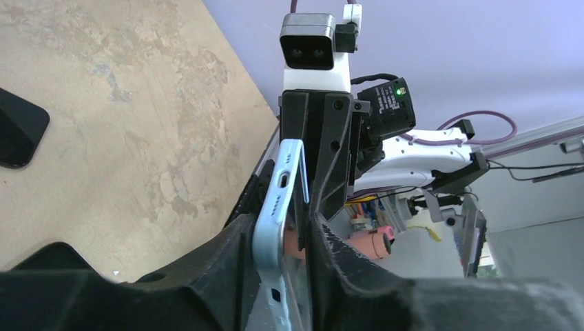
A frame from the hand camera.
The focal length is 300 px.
the phone at (25, 118) sideways distance from gripper = Left: 26.1cm
the light blue case at (290, 162) sideways distance from gripper = Right: 0.5cm
fingers to the phone at (25, 118) forward along the tool axis = 15.1cm
sensor-to-light blue case at (290, 162) distance = 14.6cm
